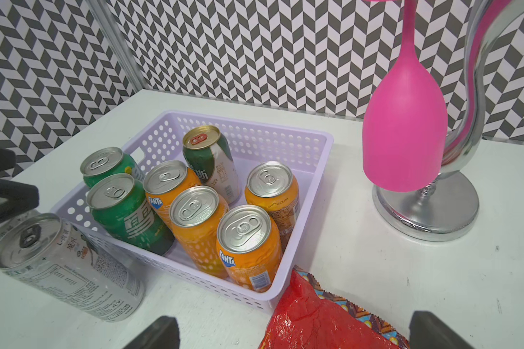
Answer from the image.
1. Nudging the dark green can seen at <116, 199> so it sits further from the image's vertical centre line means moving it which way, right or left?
left
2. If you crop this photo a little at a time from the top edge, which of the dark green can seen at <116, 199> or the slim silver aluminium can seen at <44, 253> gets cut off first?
the dark green can
